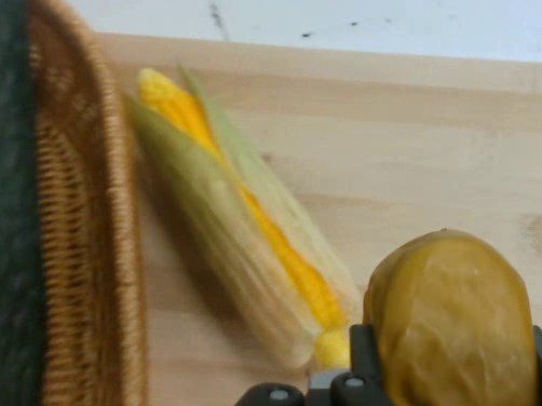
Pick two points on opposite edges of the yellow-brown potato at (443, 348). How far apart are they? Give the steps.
Physical span ≈ 3.8 cm
Endpoints: (379, 356), (533, 338)
Span in the image = √((533 − 379)² + (356 − 338)²) = 155 px
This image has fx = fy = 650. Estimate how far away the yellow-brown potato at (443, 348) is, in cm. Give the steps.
Distance from the camera = focal length × physical span / span in the image = 650 × 3.8 / 155 = 15.9 cm
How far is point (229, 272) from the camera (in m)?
0.308
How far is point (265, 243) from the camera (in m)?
0.299
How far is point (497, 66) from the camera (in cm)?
38.0
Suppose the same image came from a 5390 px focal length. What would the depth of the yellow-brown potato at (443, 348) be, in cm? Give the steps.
Distance from the camera = focal length × physical span / span in the image = 5390 × 3.8 / 155 = 132.1 cm
